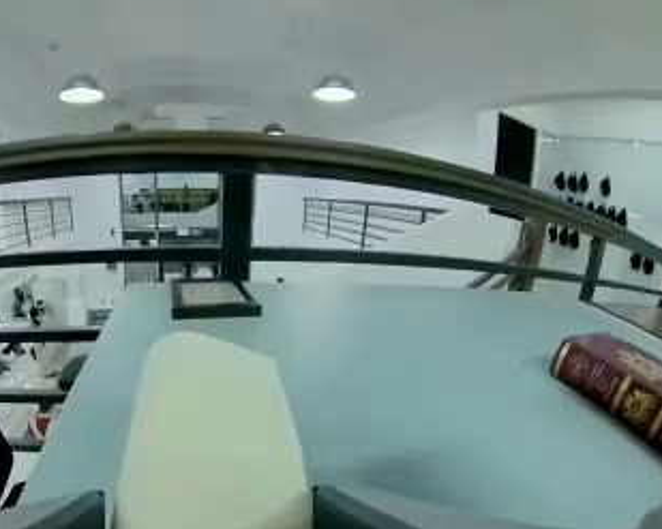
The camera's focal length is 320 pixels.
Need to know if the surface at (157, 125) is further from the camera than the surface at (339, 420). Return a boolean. true
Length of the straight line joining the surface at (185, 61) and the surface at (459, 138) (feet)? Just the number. 12
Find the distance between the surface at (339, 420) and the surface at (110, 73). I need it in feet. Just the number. 17
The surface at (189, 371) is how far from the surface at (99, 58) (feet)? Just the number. 16
